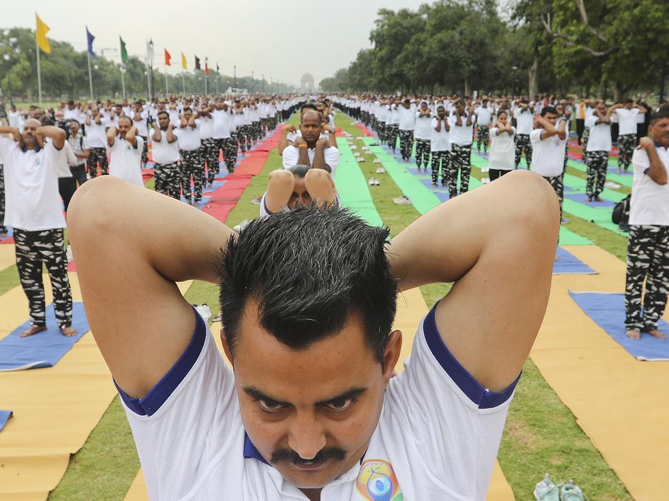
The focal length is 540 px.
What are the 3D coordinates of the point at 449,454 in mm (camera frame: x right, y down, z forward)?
(265, 469, 1248)

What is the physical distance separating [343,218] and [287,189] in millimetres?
2307

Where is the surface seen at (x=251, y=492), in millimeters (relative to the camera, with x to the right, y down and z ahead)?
(-191, 560, 1248)

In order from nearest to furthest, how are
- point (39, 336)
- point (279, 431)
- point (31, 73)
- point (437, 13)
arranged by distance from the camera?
point (279, 431) → point (39, 336) → point (437, 13) → point (31, 73)

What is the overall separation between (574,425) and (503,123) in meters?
6.39

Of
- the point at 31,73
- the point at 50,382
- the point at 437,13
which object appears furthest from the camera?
the point at 31,73

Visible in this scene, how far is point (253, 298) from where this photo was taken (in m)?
1.11

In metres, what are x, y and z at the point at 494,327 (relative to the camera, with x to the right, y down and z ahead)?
(0.35, 0.17, 1.18)

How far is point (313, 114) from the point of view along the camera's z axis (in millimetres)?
6138

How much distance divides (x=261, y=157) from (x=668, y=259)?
15.1 meters

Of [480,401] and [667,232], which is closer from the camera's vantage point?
[480,401]

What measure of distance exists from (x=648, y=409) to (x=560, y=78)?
23.8 metres

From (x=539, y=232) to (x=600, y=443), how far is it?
311 cm

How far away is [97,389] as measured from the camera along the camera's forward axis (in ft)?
14.2

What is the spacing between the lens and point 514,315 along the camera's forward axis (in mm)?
1178

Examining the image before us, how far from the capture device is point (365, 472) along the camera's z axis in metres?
1.26

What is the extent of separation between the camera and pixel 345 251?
1087mm

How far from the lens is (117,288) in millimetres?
1149

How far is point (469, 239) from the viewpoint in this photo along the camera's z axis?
1182 millimetres

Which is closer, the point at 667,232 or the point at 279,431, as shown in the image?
the point at 279,431

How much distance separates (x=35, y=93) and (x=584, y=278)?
8357 centimetres

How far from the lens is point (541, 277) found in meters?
1.18

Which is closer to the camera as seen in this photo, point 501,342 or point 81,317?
point 501,342
